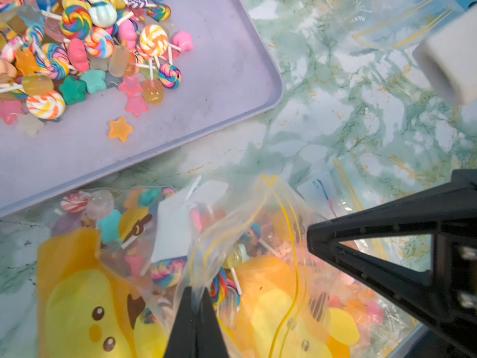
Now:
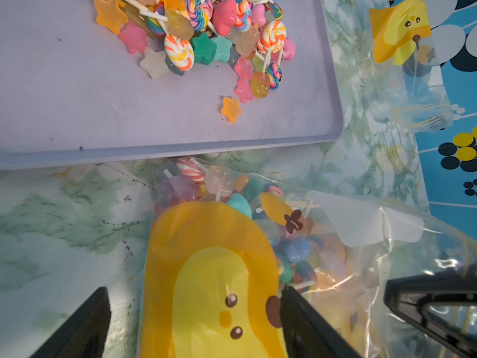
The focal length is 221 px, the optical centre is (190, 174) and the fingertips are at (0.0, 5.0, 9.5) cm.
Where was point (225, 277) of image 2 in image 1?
[89, 294]
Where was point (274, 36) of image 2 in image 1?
[152, 41]
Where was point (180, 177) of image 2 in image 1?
[66, 212]
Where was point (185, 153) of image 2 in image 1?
[75, 186]
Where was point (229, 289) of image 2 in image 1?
[94, 304]
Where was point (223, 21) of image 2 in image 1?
[75, 60]
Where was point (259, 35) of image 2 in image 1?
[137, 47]
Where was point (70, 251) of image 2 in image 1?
out of view
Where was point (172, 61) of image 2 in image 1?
[38, 117]
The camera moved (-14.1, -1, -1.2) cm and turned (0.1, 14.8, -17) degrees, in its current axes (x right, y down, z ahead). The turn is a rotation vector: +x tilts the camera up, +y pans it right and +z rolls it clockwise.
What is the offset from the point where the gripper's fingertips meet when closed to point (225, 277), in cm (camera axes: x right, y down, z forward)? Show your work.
Match in image 1: (89, 294)
Lens distortion: small
Corrected for the turn = (89, 294) rotated by (-0.1, -14.8, 17) degrees = (-31, 267)
Shift in x = -31 - 225 = -256 px
Pixels from centre = -31 - 190 = -221 px
Depth = (focal length * move right - pixels from centre * move ahead) / shift = (221 * (-14.1) - (-221) * (-1.2)) / (-256) = (-3116.1 - 265.2) / (-256) = -3381.3 / (-256) = 13.2 cm
Right of the camera ~ 2.1 cm
Down from the camera ~ 5.8 cm
Offset = (right, down, depth) - fingertips = (2.1, 5.8, 13.2) - (0.0, 5.0, 9.5) = (2.1, 0.8, 3.7) cm
Would closing now pinch that exact spot? no
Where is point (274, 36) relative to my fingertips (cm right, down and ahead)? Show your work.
Match in image 1: (152, 41)
Lens distortion: small
Corrected for the turn = (152, 41) rotated by (-0.1, -14.8, 17) degrees = (135, 20)
Shift in x = 135 - 274 = -139 px
Pixels from centre = 135 - 190 = -55 px
Depth = (focal length * move right - pixels from centre * move ahead) / shift = (221 * (-14.1) - (-55) * (-1.2)) / (-139) = (-3116.1 - 66) / (-139) = -3182.1 / (-139) = 22.9 cm
Right of the camera ~ 8.6 cm
Down from the camera ~ -13.3 cm
Offset = (right, down, depth) - fingertips = (8.6, -13.3, 22.9) - (0.0, 5.0, 9.5) = (8.6, -18.3, 13.4) cm
Would closing now pinch that exact spot? no
